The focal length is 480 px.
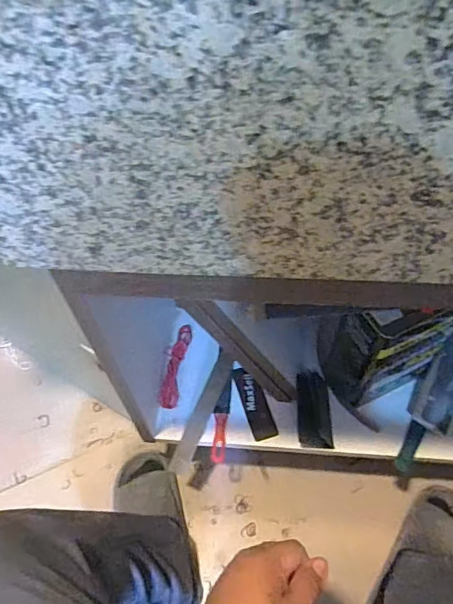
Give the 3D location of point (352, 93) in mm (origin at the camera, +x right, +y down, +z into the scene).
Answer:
(61, -101, 233)

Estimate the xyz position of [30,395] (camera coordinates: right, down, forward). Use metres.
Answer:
(-0.425, 0.202, 1.042)

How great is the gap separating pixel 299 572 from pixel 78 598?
188 millimetres

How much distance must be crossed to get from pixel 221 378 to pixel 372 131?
622 millimetres

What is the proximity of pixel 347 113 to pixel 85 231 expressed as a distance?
7.40 inches

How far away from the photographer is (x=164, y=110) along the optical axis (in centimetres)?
24.9

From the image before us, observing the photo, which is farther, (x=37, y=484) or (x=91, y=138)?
(x=37, y=484)

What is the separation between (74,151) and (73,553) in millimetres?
393

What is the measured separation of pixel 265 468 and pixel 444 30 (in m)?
0.840

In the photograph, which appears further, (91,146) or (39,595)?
(39,595)

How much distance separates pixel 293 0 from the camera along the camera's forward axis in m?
0.201

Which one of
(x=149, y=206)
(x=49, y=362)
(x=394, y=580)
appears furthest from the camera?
(x=49, y=362)

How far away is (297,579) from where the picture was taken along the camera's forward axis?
402mm

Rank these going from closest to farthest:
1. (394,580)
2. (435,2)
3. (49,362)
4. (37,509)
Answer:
(435,2) → (37,509) → (394,580) → (49,362)

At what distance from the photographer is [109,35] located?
8.66 inches

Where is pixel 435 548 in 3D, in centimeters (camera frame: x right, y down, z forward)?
(31.2, 37.0, 72.1)

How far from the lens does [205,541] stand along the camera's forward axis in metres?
0.852

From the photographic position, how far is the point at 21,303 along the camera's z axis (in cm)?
107.6

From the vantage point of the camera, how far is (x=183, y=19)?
21.1cm

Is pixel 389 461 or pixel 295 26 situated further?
pixel 389 461

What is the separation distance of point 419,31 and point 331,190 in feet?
0.311

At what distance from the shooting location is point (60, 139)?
0.886ft

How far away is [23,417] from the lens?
101.8 cm
